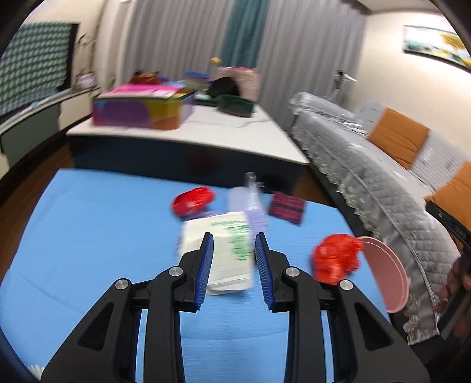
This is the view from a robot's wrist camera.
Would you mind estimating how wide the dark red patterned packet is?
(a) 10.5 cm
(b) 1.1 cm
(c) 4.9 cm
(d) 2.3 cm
c
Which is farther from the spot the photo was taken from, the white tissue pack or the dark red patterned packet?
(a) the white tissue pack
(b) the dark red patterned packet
b
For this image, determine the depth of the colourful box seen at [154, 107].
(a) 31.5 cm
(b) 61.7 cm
a
